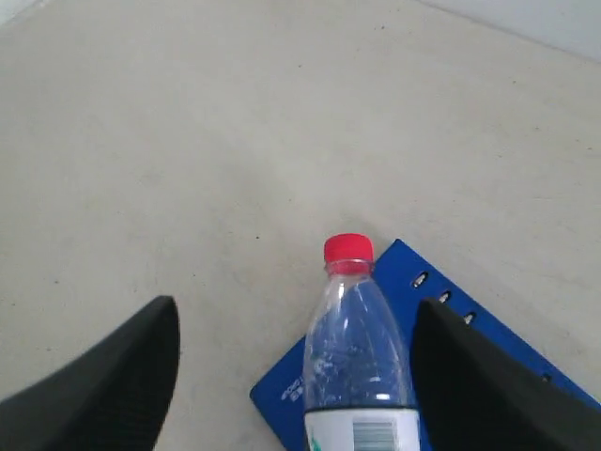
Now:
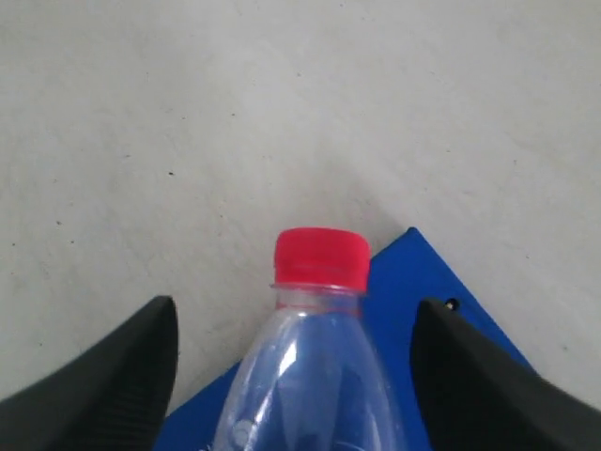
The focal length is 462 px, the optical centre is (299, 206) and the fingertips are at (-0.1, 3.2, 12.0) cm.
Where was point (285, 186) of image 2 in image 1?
[323, 232]
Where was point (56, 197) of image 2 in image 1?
[192, 262]
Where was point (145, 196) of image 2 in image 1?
[244, 252]
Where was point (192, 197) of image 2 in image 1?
[271, 248]
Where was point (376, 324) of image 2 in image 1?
[384, 291]
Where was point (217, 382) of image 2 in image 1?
[296, 346]
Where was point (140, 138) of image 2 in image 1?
[237, 221]
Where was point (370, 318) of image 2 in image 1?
[381, 284]
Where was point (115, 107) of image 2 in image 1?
[219, 207]
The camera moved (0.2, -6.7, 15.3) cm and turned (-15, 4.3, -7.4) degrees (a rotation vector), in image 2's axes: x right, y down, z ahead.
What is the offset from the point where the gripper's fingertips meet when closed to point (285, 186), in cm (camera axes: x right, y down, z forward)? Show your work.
Match in image 1: (323, 232)
Lens distortion: small
Corrected for the turn = (323, 232) rotated by (15, -4.3, 7.4) degrees = (293, 111)
Disparity in y = 111 - 186 = -75 px
Pixels from centre = 111 - 206 = -95 px
Depth = (focal length × move down - pixels from centre × move ahead) / disparity = (462 × (-6.7) - (-95) × 15.3) / (-75) = (-3095.4 - (-1453.5)) / (-75) = -1641.9 / (-75) = 21.9 cm
Right of the camera = (x - centre x) × depth / focal length = (285 - 299) × 21.9 / 462 = -0.7 cm
Down from the camera = (y - centre y) × depth / focal length = (186 - 206) × 21.9 / 462 = -0.9 cm
From the fingertips = (right, down, depth) - fingertips = (-0.7, -0.9, 21.9) - (-0.1, 3.2, 12.0) = (-0.6, -4.1, 9.9) cm
Between the fingers? no
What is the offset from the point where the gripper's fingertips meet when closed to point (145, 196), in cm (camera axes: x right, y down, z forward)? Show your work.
Match in image 1: (244, 252)
Lens distortion: small
Corrected for the turn = (244, 252) rotated by (15, -4.3, 7.4) degrees = (210, 120)
Disparity in y = 120 - 196 = -76 px
Pixels from centre = 120 - 206 = -86 px
Depth = (focal length × move down - pixels from centre × move ahead) / disparity = (462 × (-6.7) - (-86) × 15.3) / (-76) = (-3095.4 - (-1315.8)) / (-76) = -1779.6 / (-76) = 23.4 cm
Right of the camera = (x - centre x) × depth / focal length = (145 - 299) × 23.4 / 462 = -7.8 cm
Down from the camera = (y - centre y) × depth / focal length = (196 - 206) × 23.4 / 462 = -0.5 cm
From the fingertips = (right, down, depth) - fingertips = (-7.8, -0.5, 23.4) - (-0.1, 3.2, 12.0) = (-7.7, -3.7, 11.4) cm
Between the fingers? no
